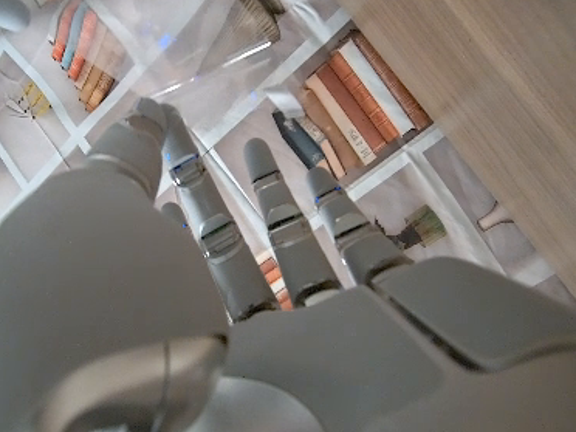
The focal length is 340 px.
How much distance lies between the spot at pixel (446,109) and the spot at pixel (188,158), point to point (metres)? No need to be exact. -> 0.34 metres
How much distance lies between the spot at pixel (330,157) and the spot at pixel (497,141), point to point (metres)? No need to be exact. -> 0.17 metres
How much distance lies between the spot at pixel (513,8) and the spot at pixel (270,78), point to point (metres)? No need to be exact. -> 0.28 metres
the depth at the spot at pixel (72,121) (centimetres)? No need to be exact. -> 50 centimetres
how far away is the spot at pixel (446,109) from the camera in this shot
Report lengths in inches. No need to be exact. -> 16 inches
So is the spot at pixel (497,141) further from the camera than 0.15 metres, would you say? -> yep
